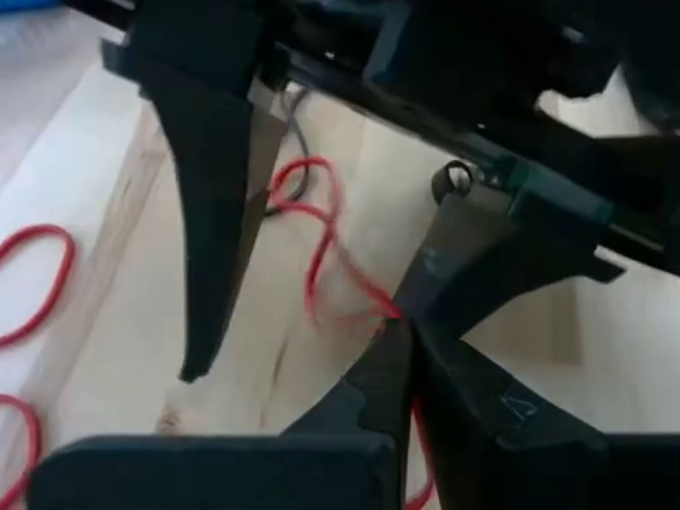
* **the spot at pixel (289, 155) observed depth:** 8 inches.
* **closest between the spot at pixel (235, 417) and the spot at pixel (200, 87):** The spot at pixel (200, 87).
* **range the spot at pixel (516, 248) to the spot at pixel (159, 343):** 5 inches.
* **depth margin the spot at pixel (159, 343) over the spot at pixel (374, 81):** 3 inches.
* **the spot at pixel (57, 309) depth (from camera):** 6 inches.
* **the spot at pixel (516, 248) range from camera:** 4 inches.
